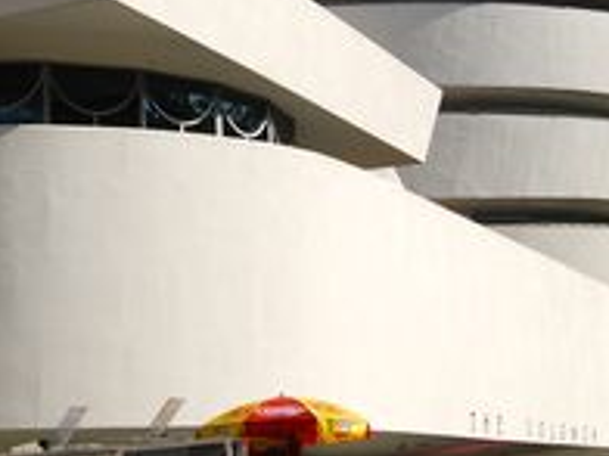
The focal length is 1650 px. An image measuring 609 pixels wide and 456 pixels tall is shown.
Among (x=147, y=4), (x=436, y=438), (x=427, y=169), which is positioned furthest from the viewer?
(x=427, y=169)

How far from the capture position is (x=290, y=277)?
2741 centimetres

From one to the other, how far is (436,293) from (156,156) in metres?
9.14

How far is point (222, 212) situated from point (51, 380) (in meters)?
3.88

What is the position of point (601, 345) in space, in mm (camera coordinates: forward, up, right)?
(45337, -3106, 7828)

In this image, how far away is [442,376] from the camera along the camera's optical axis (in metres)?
33.1

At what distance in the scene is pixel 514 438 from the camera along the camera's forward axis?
37274 millimetres

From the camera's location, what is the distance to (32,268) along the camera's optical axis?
24.9m

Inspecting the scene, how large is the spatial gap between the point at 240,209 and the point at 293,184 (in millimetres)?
1356

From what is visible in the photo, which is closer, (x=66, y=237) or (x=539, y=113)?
(x=66, y=237)

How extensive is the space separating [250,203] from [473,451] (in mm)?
15349

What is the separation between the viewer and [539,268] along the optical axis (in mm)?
40658

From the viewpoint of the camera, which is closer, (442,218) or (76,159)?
(76,159)

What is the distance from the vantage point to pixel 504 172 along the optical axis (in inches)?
1867

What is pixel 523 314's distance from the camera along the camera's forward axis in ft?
128

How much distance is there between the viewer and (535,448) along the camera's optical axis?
41.6 meters

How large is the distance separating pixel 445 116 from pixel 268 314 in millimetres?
20792

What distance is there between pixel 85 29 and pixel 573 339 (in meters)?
21.1

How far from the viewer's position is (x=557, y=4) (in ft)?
162

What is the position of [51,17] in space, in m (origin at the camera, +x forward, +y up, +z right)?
(24.45, 3.16, -3.78)

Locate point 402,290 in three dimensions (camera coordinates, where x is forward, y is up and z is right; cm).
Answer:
(3131, -115, 180)

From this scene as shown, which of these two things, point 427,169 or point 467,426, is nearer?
point 467,426

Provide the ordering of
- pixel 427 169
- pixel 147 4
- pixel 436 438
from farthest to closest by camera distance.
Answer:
pixel 427 169, pixel 436 438, pixel 147 4
